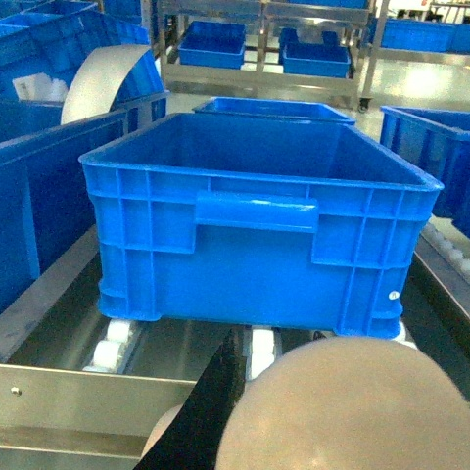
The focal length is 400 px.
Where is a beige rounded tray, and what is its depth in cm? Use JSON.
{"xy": [352, 411], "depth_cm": 6.6}
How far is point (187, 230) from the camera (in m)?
0.358
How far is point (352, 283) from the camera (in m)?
0.371
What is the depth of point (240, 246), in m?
0.364
